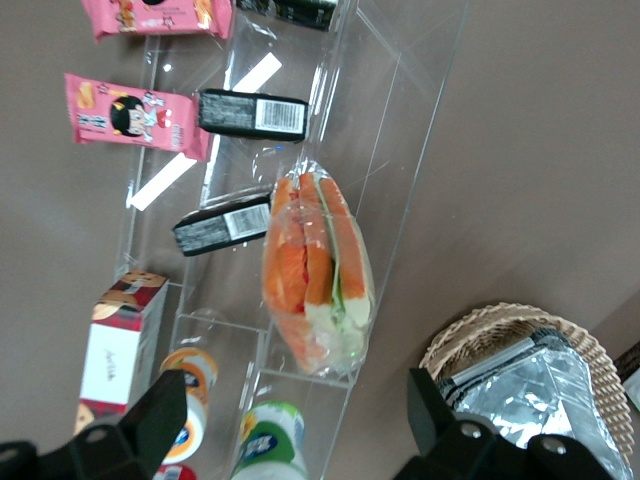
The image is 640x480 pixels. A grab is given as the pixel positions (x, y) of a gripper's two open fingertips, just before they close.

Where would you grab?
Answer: [[255, 153], [261, 81]]

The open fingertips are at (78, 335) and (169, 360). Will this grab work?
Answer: Yes

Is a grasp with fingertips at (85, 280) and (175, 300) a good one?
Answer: No

